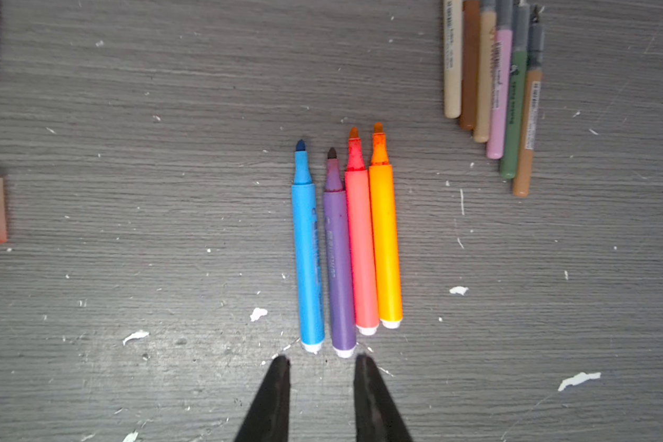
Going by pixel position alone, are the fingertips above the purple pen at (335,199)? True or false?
False.

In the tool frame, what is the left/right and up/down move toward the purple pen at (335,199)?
You'd move 0.1 cm to the right and 2.5 cm down.

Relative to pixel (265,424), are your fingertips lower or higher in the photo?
In the photo, the fingertips appear higher than pixel (265,424).

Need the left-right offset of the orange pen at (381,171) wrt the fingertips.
3.0 cm to the right or so.

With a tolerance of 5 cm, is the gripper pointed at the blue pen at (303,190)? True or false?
True

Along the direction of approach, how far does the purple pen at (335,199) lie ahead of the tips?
12.7 cm from the fingertips.

